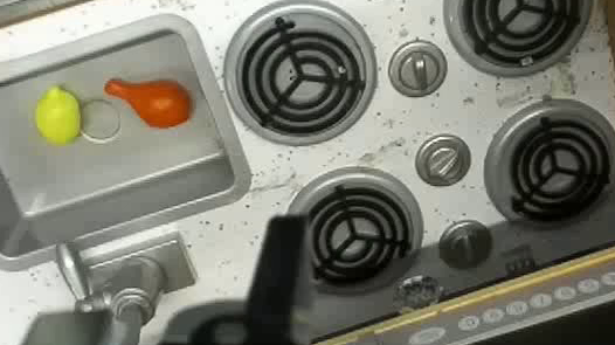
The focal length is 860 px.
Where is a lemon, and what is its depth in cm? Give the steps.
Pixel: (56, 115)
Endpoints: (55, 87), (59, 144)
Span in pixels = √((59 - 55)² + (144 - 87)²) = 57 px
Actual span ≈ 5.2 cm
Distance from the camera = focal length × actual span / span in pixels = 860 × 5.2 / 57 = 78.5 cm
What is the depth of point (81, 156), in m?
0.81
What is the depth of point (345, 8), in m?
0.76
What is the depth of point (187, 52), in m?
0.79
